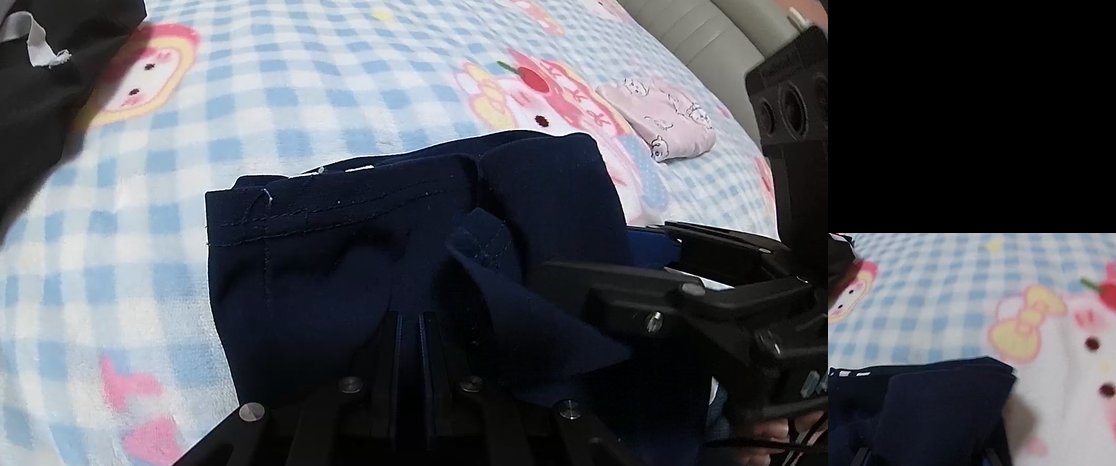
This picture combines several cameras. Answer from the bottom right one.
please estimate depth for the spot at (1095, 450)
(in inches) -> 4.6 in
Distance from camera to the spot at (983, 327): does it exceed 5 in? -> yes
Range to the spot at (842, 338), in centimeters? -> 22.2 cm
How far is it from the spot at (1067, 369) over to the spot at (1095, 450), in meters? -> 0.054 m
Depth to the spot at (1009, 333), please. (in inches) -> 6.9 in
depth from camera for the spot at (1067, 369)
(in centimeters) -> 15.0 cm
